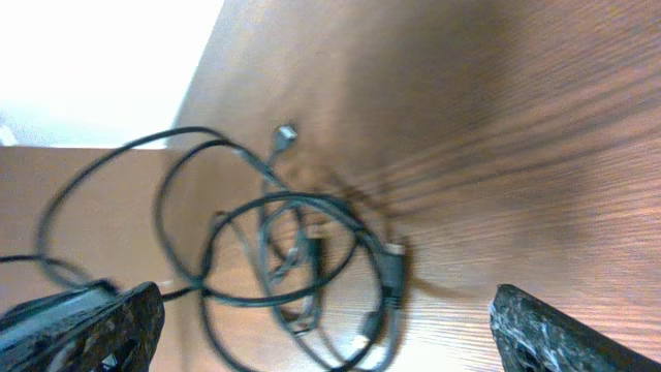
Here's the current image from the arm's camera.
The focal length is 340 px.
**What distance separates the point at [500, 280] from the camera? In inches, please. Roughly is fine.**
roughly 7 in

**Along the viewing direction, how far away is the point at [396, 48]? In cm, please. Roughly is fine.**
roughly 23 cm

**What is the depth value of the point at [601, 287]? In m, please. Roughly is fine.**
roughly 0.14 m

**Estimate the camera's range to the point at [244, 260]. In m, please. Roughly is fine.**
roughly 0.48 m

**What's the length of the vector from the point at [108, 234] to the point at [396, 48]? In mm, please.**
roughly 984 mm

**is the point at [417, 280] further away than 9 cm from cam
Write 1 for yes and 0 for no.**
1

